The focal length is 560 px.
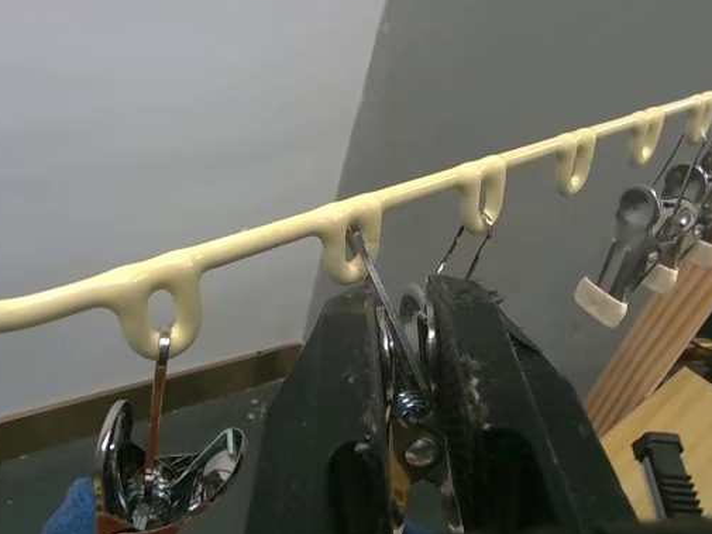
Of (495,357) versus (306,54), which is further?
(306,54)

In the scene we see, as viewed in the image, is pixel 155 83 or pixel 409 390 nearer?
pixel 409 390

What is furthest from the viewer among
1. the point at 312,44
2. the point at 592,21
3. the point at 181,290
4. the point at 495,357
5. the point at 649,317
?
the point at 312,44

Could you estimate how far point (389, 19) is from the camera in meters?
0.796

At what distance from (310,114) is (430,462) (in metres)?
0.824

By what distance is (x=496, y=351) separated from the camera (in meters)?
0.074

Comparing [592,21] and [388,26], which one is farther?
[388,26]

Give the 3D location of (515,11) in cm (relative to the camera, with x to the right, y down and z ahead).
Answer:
(19.0, -30.4, 65.5)

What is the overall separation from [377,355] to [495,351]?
16 millimetres

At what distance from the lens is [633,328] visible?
46.2cm

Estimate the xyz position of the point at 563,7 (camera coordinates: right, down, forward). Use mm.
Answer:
(230, -287, 606)

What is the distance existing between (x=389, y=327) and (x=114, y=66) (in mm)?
699

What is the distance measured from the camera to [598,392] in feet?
1.624

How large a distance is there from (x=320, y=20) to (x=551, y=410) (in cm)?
80.0

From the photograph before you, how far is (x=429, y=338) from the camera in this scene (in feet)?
0.290

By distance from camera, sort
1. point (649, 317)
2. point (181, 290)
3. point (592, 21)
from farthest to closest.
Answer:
point (592, 21) → point (649, 317) → point (181, 290)

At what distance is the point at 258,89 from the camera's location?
0.791 m

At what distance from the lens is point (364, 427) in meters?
0.067

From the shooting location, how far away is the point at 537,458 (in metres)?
0.061

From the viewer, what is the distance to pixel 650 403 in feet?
1.508

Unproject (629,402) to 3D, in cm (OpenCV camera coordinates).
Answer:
(23.9, 11.8, 47.6)

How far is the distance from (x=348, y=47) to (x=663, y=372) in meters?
0.616

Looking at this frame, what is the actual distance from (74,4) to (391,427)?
69.3 centimetres
